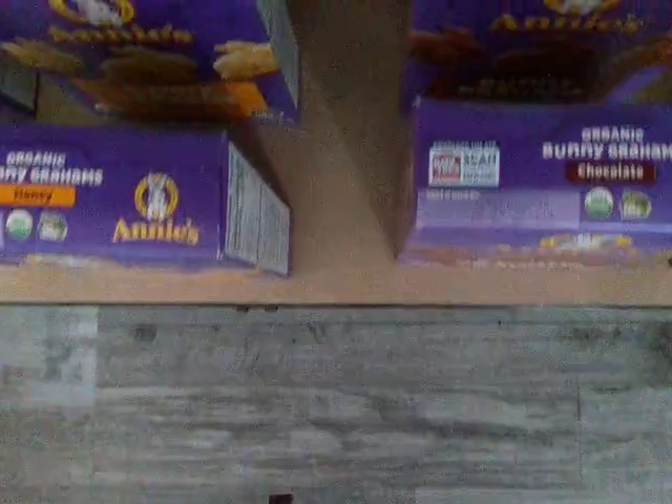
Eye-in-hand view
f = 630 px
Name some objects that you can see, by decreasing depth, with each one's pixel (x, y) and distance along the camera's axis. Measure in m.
- purple cracker box: [149, 60]; 0.327 m
- purple cracker box: [516, 50]; 0.319 m
- purple cracker box: [68, 196]; 0.232 m
- purple cracker box: [506, 185]; 0.224 m

